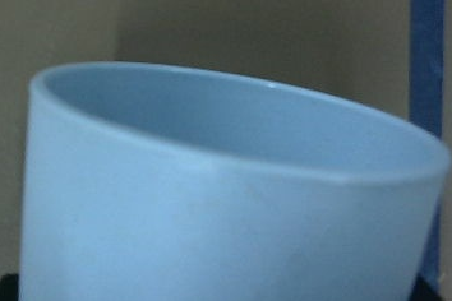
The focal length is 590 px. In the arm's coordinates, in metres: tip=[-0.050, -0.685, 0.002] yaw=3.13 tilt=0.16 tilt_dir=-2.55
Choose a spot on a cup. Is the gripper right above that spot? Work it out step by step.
Cup: pixel (225, 225)
Spot straight below the gripper: (205, 286)
Offset right in the picture ≈ -0.009 m, ignoring height (the point only appears right of the landing spot because of the viewpoint)
Offset up in the picture ≈ 0.035 m
Picture right, in the arm's axes = (cos(yaw), sin(yaw)) = (cos(3.13), sin(3.13)) = (-1.000, 0.012)
Picture up, in the arm's axes = (-sin(yaw), cos(yaw)) = (-0.012, -1.000)
Move = offset right * picture right + offset up * picture up = -0.009 * (-1.000, 0.012) + 0.035 * (-0.012, -1.000) = (0.009, -0.035) m
Goal = tip + move = (-0.050, -0.685) + (0.009, -0.035) = (-0.041, -0.720) m
Length of the move = sqrt(0.009^2 + (-0.035)^2) = 0.036 m
Lined up (within 0.02 m)? 0.036 >= 0.02, so no
